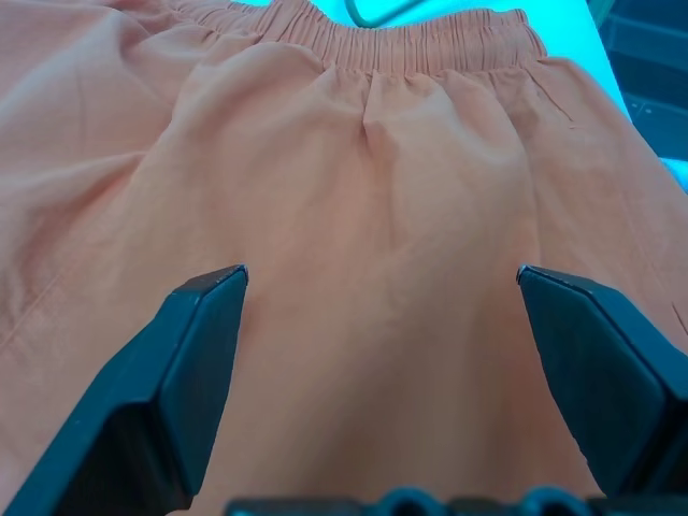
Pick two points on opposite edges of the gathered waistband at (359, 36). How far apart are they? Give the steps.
True size ≈ 16.1 cm
Edges: (214, 30), (543, 45)
Apparent size = sqrt((543 - 214)^2 + (45 - 30)^2) = 329 px
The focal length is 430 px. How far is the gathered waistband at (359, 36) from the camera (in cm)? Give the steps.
Distance from the camera = focal length * true size / apparent size = 430 * 16.1 / 329 = 21.0 cm
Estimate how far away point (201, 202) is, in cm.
14.7
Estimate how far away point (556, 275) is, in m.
0.091
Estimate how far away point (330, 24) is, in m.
0.212
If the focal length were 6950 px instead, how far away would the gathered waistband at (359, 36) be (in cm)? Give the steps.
Distance from the camera = focal length * true size / apparent size = 6950 * 16.1 / 329 = 340.1 cm
